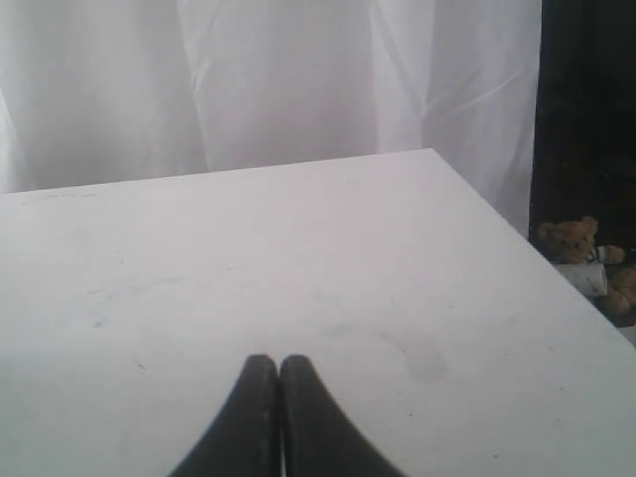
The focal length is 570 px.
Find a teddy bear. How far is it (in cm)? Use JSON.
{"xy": [568, 243], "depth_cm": 169.4}
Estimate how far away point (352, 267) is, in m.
0.513
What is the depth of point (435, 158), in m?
0.724
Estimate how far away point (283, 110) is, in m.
0.779
